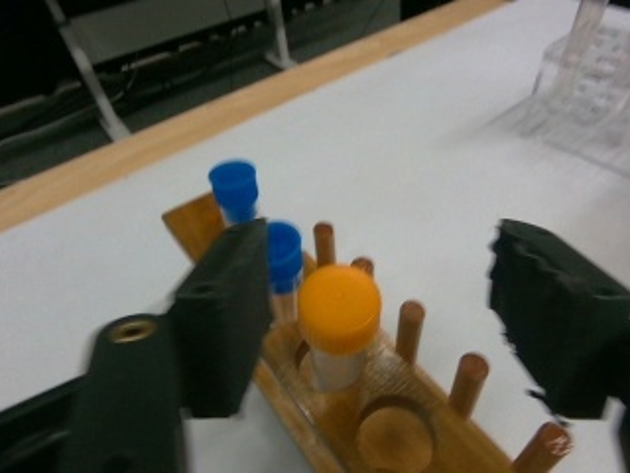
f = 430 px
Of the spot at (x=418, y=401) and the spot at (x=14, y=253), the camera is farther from the spot at (x=14, y=253).
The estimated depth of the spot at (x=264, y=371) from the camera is 8.3 in.
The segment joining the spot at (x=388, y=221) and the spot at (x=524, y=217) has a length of 3.7 in.
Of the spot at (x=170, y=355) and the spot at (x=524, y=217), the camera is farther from the spot at (x=524, y=217).
